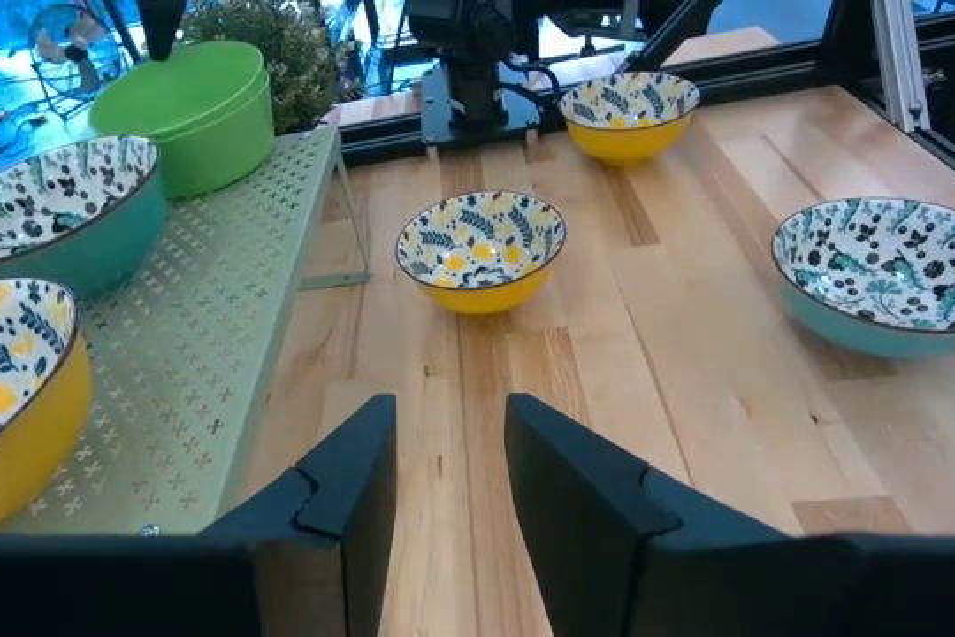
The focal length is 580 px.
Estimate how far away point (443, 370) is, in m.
0.402
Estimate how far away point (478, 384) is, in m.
0.386
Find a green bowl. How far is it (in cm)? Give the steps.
Location: (188, 89)
Endpoints: (93, 127), (261, 56)
Span in pixels = √((261 − 93)² + (127 − 56)²) = 182 px
Real span ≈ 11.7 cm
Distance = focal length × real span / span in pixels = 580 × 11.7 / 182 = 37.3 cm
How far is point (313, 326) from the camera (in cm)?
46.5
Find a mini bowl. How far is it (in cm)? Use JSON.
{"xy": [867, 253], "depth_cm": 36.6}
